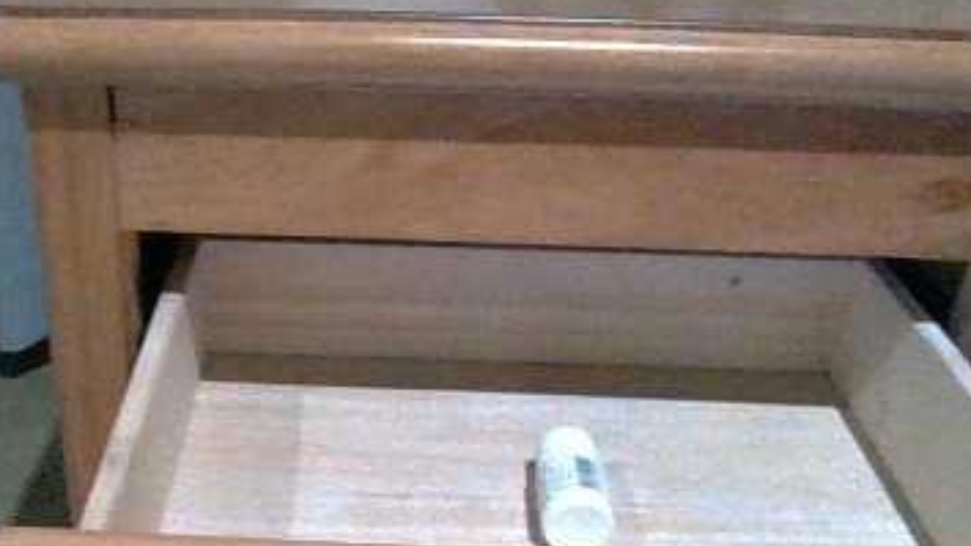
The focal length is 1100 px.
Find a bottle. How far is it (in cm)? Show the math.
Position in the image: (574, 497)
Edges: (535, 495), (603, 484)
Size in the image = √((603 − 535)² + (495 − 484)²) = 69 px
Actual size ≈ 2.8 cm
Depth = focal length × actual size / size in the image = 1100 × 2.8 / 69 = 44.6 cm
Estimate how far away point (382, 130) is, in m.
0.431
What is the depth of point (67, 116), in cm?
43.6
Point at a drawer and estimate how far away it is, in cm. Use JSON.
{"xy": [909, 522], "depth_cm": 46.7}
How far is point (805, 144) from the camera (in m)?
0.425
